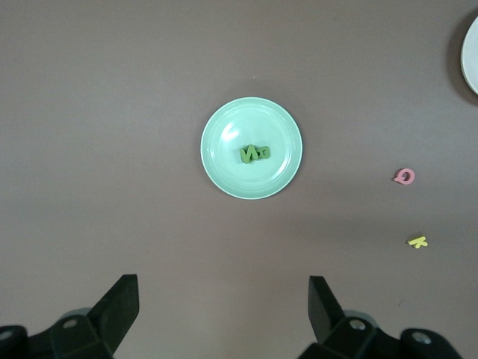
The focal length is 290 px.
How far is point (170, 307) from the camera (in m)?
0.65
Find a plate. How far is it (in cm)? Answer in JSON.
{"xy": [249, 173], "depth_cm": 60.0}
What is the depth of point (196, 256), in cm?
63.1
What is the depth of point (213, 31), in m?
0.57
